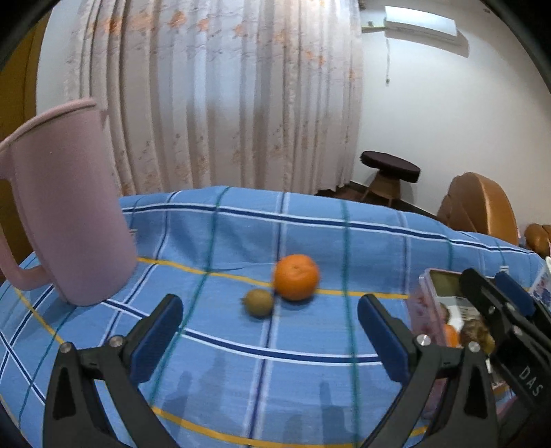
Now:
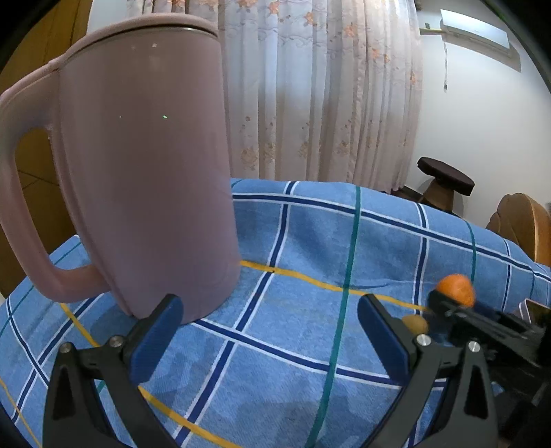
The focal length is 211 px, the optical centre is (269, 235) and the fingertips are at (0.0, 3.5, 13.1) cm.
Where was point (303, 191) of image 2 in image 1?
[179, 199]
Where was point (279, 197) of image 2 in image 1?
[162, 206]
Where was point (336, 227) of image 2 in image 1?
[200, 223]
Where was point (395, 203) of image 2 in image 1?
[257, 196]
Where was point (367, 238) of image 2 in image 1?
[223, 229]
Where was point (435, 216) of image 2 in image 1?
[298, 202]
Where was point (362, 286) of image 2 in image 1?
[221, 269]
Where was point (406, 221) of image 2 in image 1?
[262, 210]
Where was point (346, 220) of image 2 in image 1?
[208, 217]
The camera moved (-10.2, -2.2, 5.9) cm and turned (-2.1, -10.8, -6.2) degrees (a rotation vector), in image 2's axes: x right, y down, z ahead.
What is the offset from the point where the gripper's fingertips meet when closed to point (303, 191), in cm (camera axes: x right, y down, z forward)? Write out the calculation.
Match in image 1: (179, 199)
Lens distortion: too large to triangulate
Depth ≈ 22.6 cm
Right of the camera = (x − centre x) × depth / focal length = (303 − 269) × 22.6 / 211 = 3.6 cm
Down from the camera = (y − centre y) × depth / focal length = (191 − 235) × 22.6 / 211 = -4.7 cm
From the fingertips = (right, down, depth) − fingertips = (3.6, -4.7, 22.6) − (0.0, 3.5, 13.1) = (3.6, -8.2, 9.5) cm
Between the fingers? no
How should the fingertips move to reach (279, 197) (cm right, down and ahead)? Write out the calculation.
Match in image 1: (162, 206)
Lens distortion: too large to triangulate
Depth ≈ 23.0 cm
Right of the camera = (x − centre x) × depth / focal length = (279 − 269) × 23.0 / 211 = 1.1 cm
Down from the camera = (y − centre y) × depth / focal length = (197 − 235) × 23.0 / 211 = -4.1 cm
From the fingertips = (right, down, depth) − fingertips = (1.1, -4.1, 23.0) − (0.0, 3.5, 13.1) = (1.1, -7.6, 9.9) cm
Between the fingers? no
